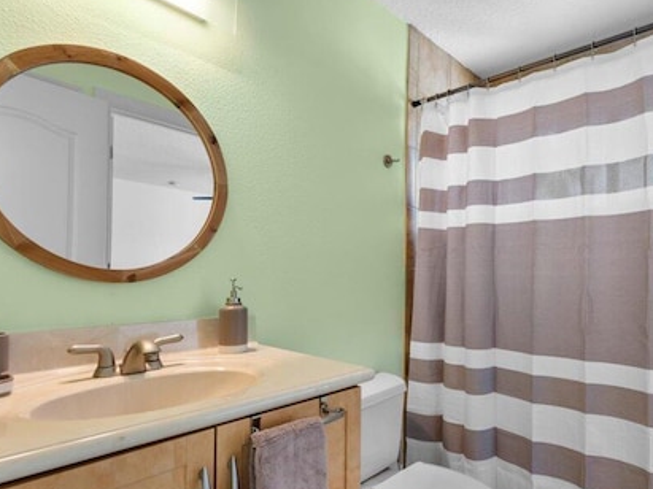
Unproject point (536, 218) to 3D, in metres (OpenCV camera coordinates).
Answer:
(0.87, -0.11, 1.53)

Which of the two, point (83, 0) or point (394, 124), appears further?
point (394, 124)

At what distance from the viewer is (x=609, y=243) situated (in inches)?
52.3

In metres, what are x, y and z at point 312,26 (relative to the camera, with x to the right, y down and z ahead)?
(-0.03, -0.84, 1.64)

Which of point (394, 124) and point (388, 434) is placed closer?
point (388, 434)

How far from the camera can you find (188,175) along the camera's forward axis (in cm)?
133

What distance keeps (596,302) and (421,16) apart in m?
1.50

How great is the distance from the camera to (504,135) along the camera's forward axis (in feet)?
5.48

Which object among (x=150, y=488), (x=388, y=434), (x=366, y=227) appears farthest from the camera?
(x=366, y=227)

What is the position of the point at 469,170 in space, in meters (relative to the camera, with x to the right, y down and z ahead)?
(0.65, -0.33, 1.74)

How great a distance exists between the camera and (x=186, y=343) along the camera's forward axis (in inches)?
49.7

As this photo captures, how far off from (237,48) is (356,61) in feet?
1.86

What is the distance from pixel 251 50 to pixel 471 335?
1.38 meters

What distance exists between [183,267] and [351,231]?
696 mm

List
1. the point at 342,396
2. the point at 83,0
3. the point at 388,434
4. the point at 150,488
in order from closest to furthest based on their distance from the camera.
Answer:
the point at 150,488, the point at 342,396, the point at 83,0, the point at 388,434

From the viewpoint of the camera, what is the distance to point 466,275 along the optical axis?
1705 mm

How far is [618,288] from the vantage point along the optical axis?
1.30 m

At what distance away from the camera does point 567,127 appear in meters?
1.47

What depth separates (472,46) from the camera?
6.81 feet

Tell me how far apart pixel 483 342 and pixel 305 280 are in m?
0.80

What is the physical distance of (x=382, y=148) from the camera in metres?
1.88

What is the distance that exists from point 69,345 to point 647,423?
175 cm

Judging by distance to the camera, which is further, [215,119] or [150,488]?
[215,119]
